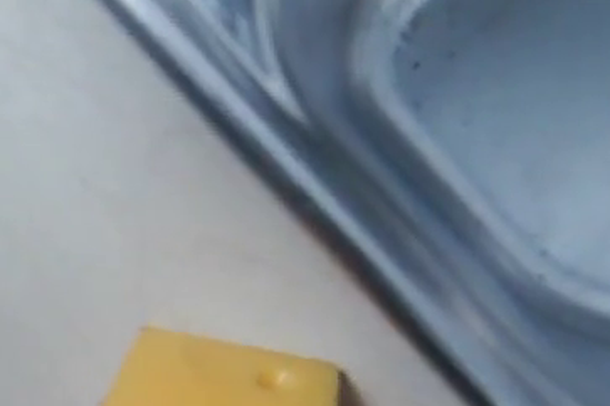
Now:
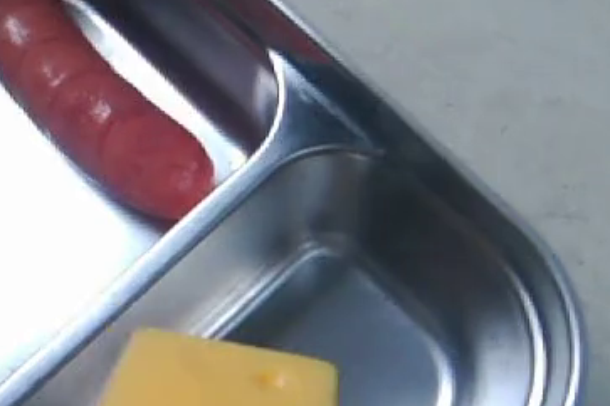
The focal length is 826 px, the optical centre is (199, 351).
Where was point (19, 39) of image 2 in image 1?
out of view
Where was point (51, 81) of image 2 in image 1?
out of view
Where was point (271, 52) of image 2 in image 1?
out of view
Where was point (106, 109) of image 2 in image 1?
out of view
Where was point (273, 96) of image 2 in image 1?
out of view
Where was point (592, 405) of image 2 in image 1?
out of view
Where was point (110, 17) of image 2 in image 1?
out of view
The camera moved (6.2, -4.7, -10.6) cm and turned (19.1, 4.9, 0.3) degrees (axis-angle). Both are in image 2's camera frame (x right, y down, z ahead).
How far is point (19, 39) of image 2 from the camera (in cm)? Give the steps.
Match in image 1: out of view, so can't triangulate
Depth ≈ 23.1 cm
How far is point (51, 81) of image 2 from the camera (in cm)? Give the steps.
Match in image 1: out of view, so can't triangulate
Depth ≈ 22.6 cm
